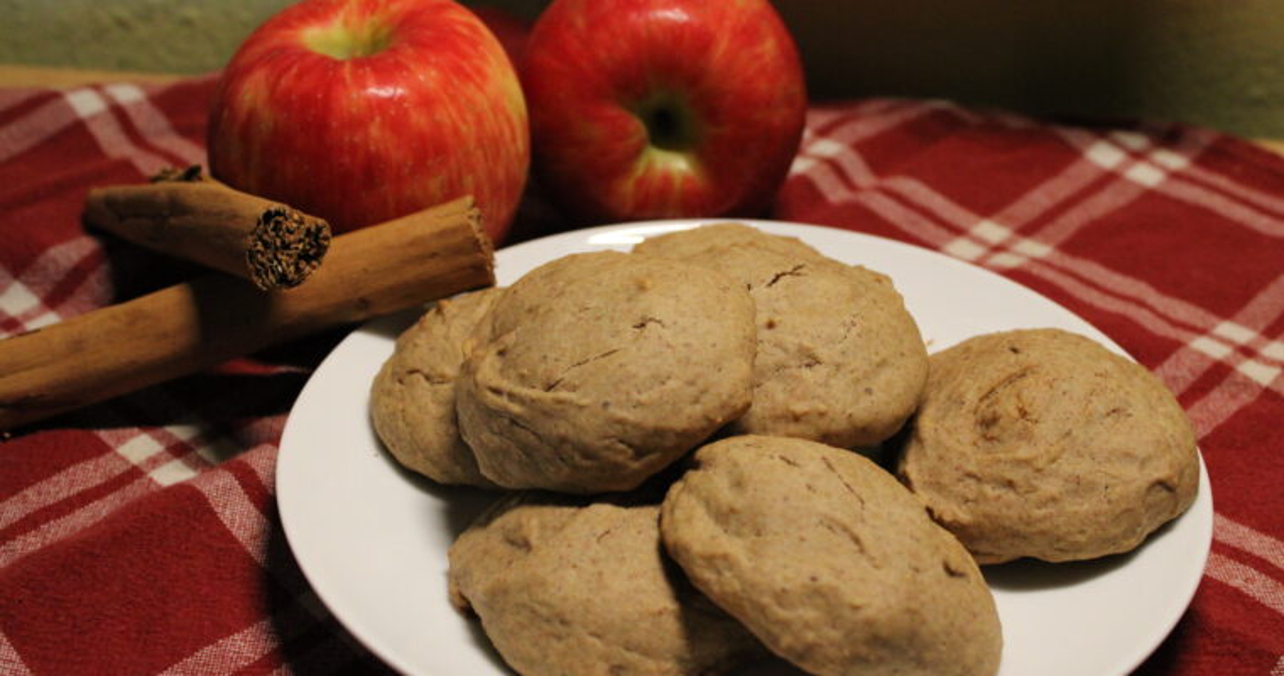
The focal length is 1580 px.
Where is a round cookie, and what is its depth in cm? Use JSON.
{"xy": [605, 370], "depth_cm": 32.2}
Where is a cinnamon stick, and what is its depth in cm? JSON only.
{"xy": [213, 227], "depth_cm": 40.5}
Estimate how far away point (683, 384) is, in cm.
32.0
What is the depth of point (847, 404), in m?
0.336
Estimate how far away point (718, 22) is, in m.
0.458
